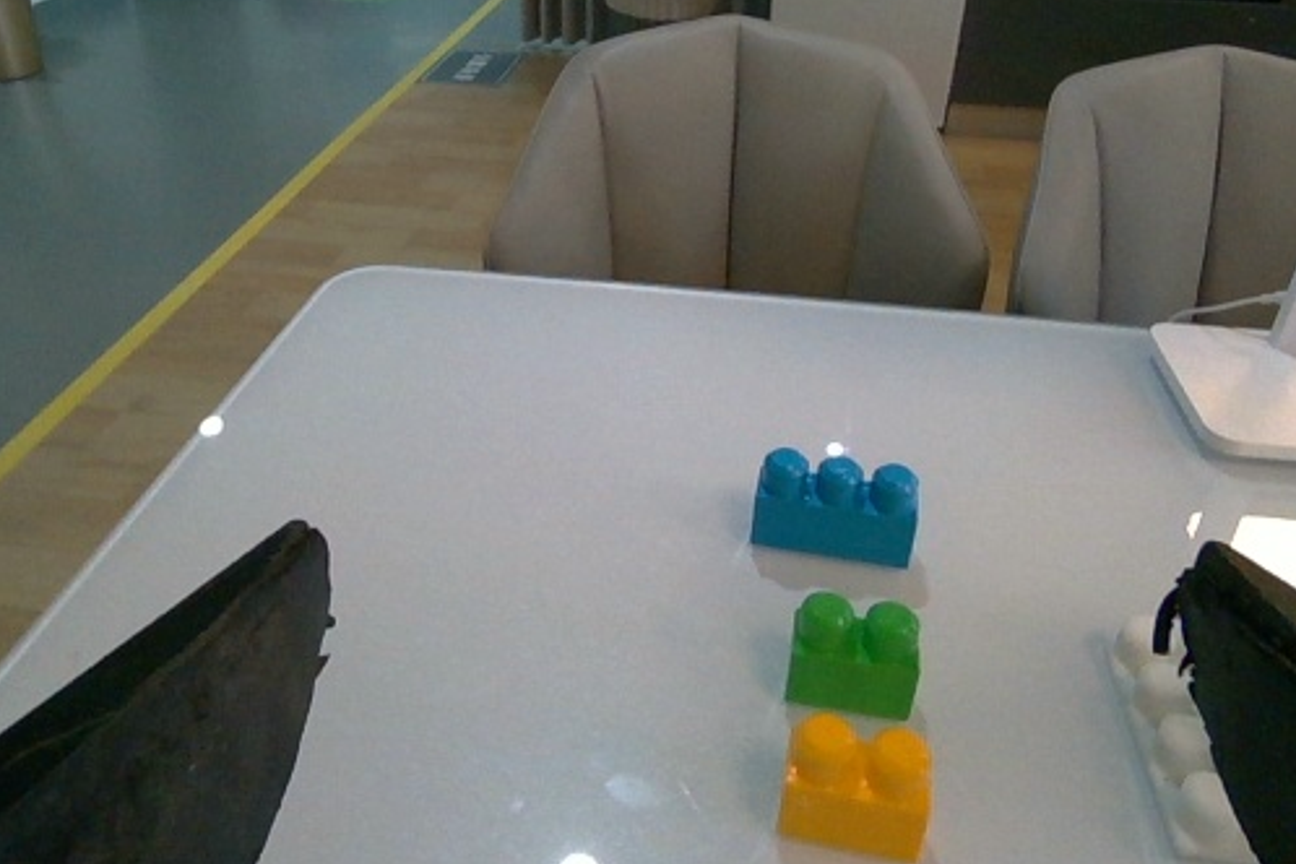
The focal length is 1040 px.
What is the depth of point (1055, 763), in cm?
50.1
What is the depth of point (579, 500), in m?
0.671
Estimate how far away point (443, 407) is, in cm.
76.2
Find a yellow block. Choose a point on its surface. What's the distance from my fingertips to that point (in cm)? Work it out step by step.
Where the fingertips would meet: at (745, 567), depth ≈ 10.2 cm
Yellow block: at (854, 795), depth ≈ 43.7 cm
Forward = object depth - fingertip depth = 43.7 - 10.2 = 33.5 cm
Right of the fingertips ≈ 7.6 cm
Down from the fingertips ≈ 16.8 cm
Distance = √(forward² + right² + down²) = √(33.5² + 7.6² + 16.8²) = 38.2 cm
